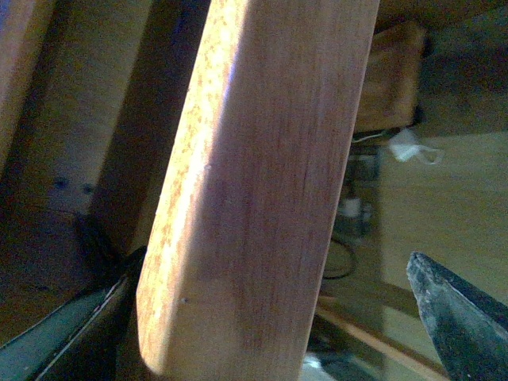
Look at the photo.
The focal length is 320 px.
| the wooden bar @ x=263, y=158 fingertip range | 4.3 centimetres. |
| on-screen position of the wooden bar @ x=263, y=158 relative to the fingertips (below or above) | Above. |
